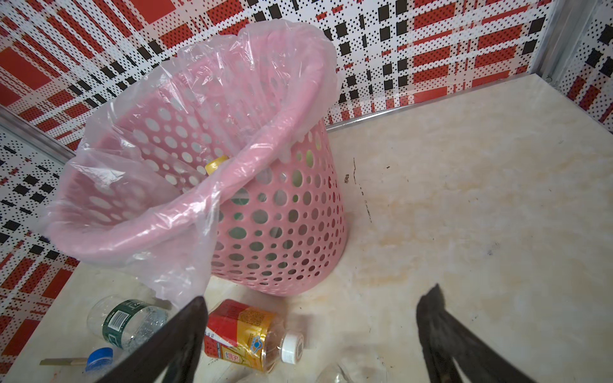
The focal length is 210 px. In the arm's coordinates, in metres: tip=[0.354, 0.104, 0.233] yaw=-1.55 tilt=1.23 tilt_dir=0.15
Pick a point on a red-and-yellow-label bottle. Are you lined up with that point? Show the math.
Red-and-yellow-label bottle: pixel (245, 334)
Spot straight below the gripper: (373, 366)
Gap right in the image ~ -0.144 m
Gap up in the image ~ 0.028 m
Image right, in the arm's axes = (cos(yaw), sin(yaw)) = (cos(-1.55), sin(-1.55)) = (0.021, -1.000)
Image up, in the arm's axes = (-sin(yaw), cos(yaw)) = (1.000, 0.021)
Move = gap right * image right + gap up * image up = -0.144 * (0.021, -1.000) + 0.028 * (1.000, 0.021) = (0.025, 0.145) m
Target = tip + move = (0.354, 0.104) + (0.025, 0.145) = (0.379, 0.249) m
Distance to move = sqrt(0.025**2 + 0.145**2) = 0.147 m
Lined up (within 0.02 m)? 0.147 >= 0.02, so no
